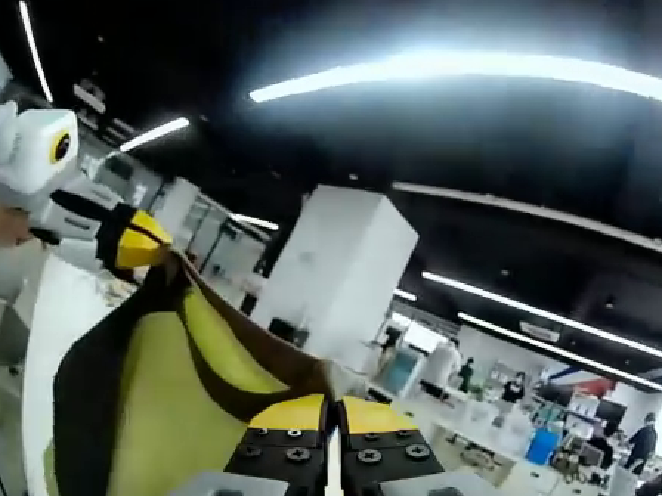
<question>Determine the physical width of the white pillar @ column 333, row 281. Report lengths in meters. Digits only.</question>
<answer>1.39</answer>
<question>Estimate the camera's range to the white strip @ column 520, row 337. Report lengths in meters. Digits only.</question>
<answer>5.29</answer>
<question>How far does the camera sit from the white pillar @ column 333, row 281, in meters? Digits only.</question>
<answer>3.23</answer>
